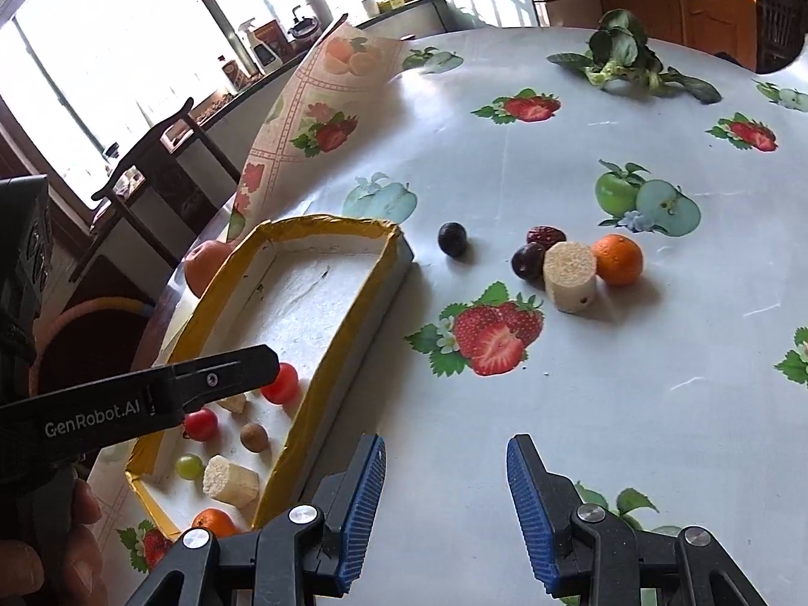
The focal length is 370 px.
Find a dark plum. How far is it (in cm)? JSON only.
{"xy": [452, 239], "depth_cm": 28.1}
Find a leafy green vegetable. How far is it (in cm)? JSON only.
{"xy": [624, 63], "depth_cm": 29.8}
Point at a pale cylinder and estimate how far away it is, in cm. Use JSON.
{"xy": [568, 275], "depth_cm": 22.0}
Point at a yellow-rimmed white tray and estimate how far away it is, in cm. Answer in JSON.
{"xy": [337, 355], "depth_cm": 23.5}
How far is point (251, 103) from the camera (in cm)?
98.5
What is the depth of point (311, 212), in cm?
38.8
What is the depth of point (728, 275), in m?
0.203
